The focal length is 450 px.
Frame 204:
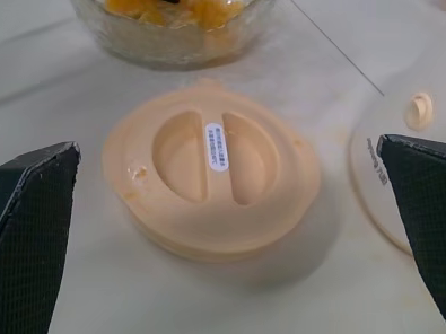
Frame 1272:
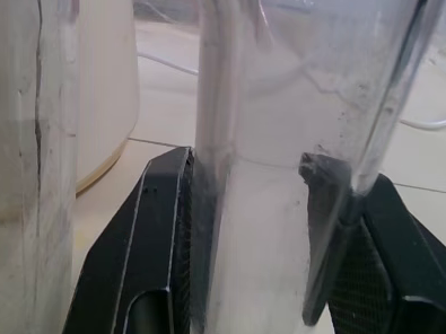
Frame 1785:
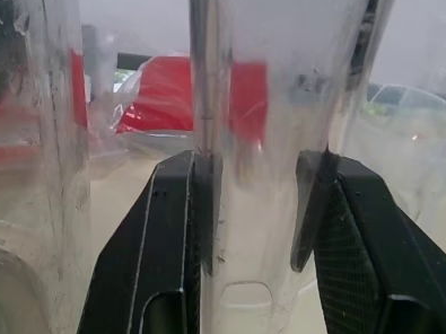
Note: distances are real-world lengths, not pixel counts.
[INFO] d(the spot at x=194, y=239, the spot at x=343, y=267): 2.3 cm
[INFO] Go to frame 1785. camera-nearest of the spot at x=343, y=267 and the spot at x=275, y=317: the spot at x=343, y=267
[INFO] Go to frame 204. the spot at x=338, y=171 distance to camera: 32.9 cm
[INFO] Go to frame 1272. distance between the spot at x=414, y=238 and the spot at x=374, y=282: 1.0 cm
